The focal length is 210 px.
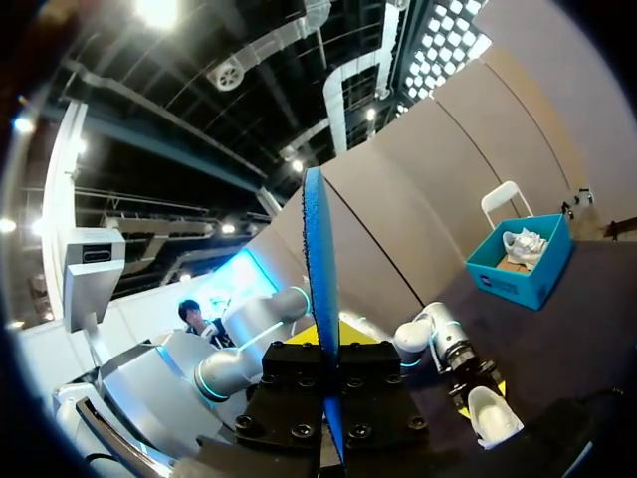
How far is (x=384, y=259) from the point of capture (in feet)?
5.661

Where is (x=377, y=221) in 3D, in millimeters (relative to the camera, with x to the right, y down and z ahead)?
(379, -198, 1738)

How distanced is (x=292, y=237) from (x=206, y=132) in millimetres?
3591

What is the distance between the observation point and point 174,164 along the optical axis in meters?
3.302

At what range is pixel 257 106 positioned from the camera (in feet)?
12.166

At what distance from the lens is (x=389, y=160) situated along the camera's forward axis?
181.3cm

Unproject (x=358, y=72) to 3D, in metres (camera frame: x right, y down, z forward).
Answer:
(0.630, -4.195, 3.786)

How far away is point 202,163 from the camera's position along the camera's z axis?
152.51 inches

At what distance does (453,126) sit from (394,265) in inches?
57.85

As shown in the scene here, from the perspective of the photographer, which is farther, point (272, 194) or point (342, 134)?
point (272, 194)

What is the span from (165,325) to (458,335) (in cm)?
317.6

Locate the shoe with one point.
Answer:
(495, 416)

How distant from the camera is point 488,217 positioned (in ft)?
5.064

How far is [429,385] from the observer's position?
49.2 cm

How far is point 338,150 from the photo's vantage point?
5739 mm

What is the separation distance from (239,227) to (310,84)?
176.88 inches

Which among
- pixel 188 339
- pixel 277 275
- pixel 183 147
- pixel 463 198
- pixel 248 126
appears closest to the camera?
pixel 188 339

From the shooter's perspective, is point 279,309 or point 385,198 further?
point 385,198

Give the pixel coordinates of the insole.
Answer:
(320,290)
